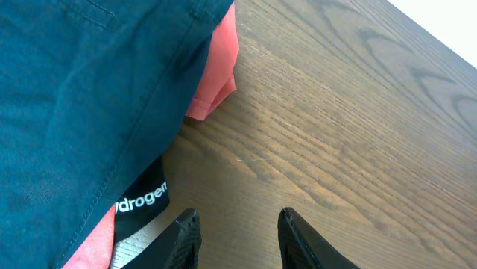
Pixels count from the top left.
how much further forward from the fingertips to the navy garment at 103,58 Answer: 10.7 centimetres
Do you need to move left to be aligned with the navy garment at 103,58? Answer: yes
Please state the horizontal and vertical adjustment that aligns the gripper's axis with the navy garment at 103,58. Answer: left: 9.8 centimetres; up: 4.6 centimetres
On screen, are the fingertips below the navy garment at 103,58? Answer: yes
